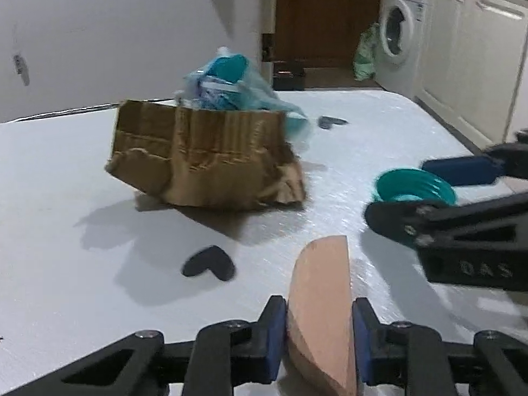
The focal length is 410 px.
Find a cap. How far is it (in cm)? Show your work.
Location: (413, 187)
Opposite edges: (374, 183), (452, 187)
Apparent span = √((452 − 374)² + (187 − 183)²) = 78 px
Real span ≈ 4.9 cm
Depth = focal length × real span / apparent span = 410 × 4.9 / 78 = 25.8 cm
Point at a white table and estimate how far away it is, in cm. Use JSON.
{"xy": [23, 241], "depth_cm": 20.1}
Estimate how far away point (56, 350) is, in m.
0.146
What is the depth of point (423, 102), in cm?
241.2
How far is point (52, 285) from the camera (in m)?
0.177
